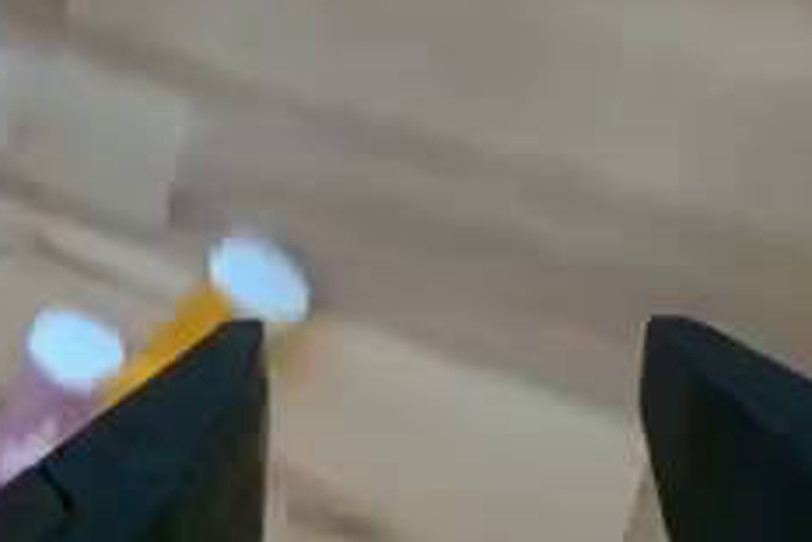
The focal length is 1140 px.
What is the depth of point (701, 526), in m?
0.092
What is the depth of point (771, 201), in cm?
25.6
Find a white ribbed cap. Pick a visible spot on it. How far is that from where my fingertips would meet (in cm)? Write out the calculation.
Where the fingertips would meet: pixel (475, 361), depth ~ 10.9 cm
White ribbed cap: pixel (253, 271), depth ~ 29.9 cm
Ahead = object depth - fingertip depth = 29.9 - 10.9 = 19.0 cm
Right of the fingertips ~ -4.0 cm
Down from the fingertips ~ 0.9 cm
Distance = sqrt(ahead**2 + right**2 + down**2) = sqrt(19.0**2 + (-4.0)**2 + 0.9**2) = 19.4 cm
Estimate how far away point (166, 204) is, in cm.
32.3
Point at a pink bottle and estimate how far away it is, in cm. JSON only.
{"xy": [75, 347], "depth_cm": 32.1}
